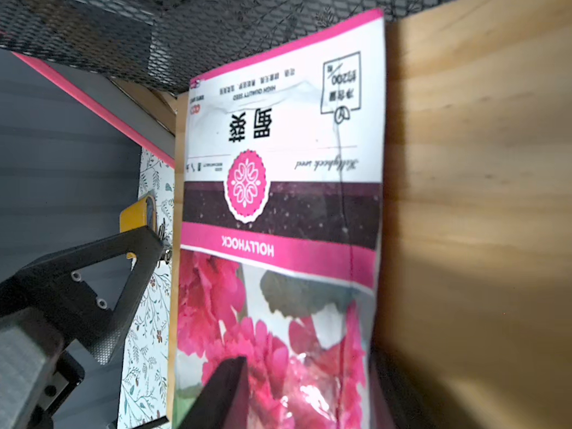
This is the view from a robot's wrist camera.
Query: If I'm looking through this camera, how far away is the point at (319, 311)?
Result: Roughly 11.0 cm from the viewpoint.
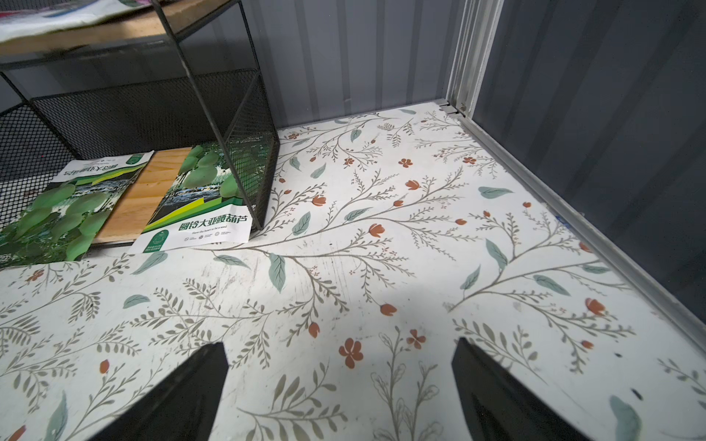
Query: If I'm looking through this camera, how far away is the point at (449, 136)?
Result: Roughly 34.8 cm from the viewpoint.
